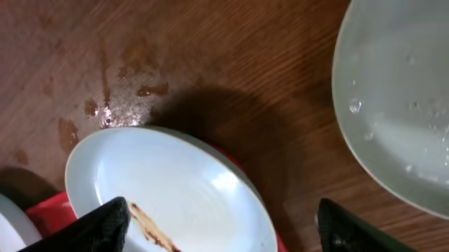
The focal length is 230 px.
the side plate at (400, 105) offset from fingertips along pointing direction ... 0.06 m.
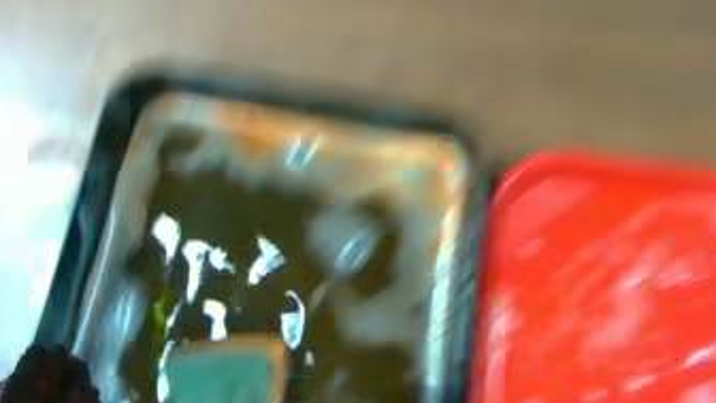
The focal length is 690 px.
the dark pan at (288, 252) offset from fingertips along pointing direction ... 0.22 m.
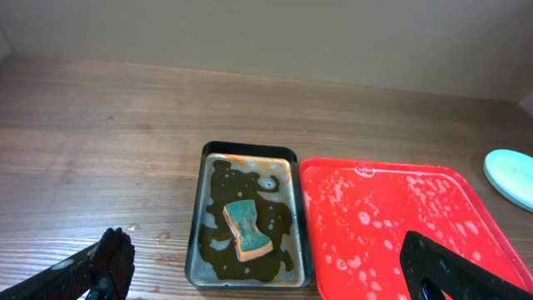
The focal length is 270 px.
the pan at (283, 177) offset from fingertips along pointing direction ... 0.39 m.
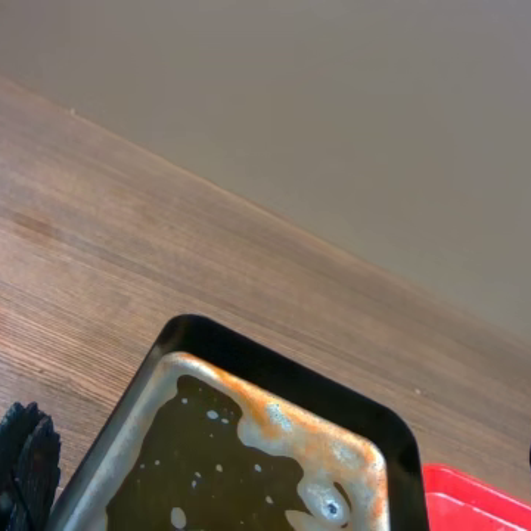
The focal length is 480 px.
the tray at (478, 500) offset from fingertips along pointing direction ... 0.17 m.
